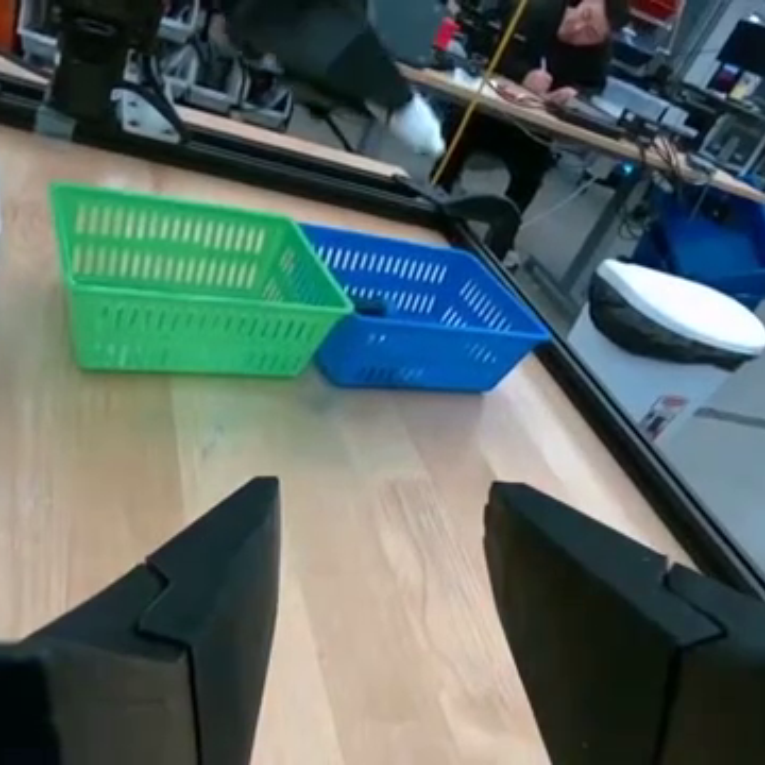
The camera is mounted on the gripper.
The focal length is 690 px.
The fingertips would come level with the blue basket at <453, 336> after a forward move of 29.9 cm.
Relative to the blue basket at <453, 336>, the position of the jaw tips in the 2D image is lower.
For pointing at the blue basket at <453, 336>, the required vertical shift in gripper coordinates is down.
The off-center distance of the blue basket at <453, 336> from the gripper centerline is 7.3 cm to the right.
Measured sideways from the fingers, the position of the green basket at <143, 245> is 11.5 cm to the left.
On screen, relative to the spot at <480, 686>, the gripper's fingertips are higher.
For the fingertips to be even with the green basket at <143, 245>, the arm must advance 32.4 cm.
